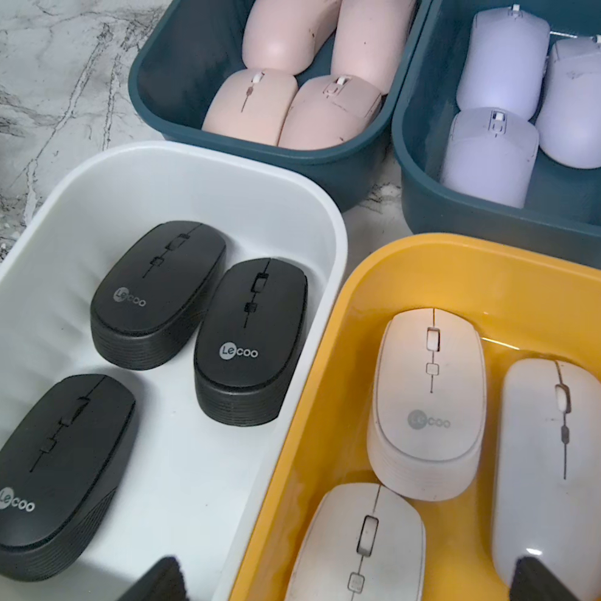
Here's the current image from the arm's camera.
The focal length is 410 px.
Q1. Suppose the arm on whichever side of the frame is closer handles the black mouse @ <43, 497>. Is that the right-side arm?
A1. no

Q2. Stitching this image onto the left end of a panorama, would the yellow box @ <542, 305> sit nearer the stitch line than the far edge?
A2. yes

